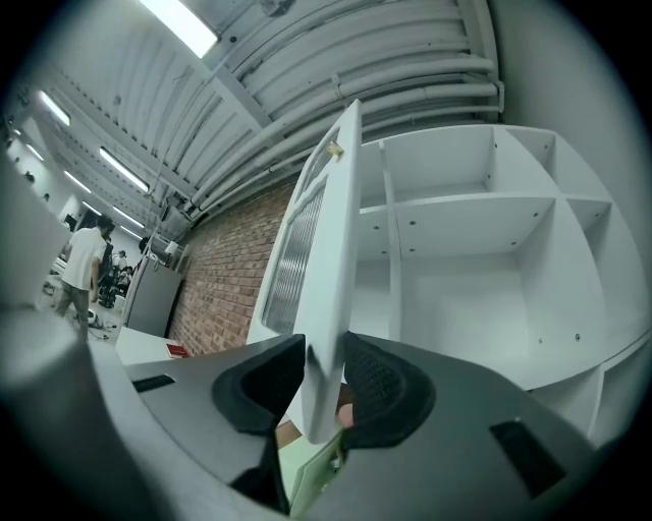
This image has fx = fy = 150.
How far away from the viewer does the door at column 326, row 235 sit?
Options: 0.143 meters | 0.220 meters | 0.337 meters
0.143 meters
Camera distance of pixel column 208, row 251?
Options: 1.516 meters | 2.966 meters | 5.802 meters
1.516 meters
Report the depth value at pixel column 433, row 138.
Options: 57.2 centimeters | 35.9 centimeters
35.9 centimeters
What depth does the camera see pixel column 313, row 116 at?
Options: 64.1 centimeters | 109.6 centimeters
109.6 centimeters
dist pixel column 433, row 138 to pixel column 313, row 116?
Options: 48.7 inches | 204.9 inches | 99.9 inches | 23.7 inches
48.7 inches
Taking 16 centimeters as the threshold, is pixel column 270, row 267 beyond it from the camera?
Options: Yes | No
Yes
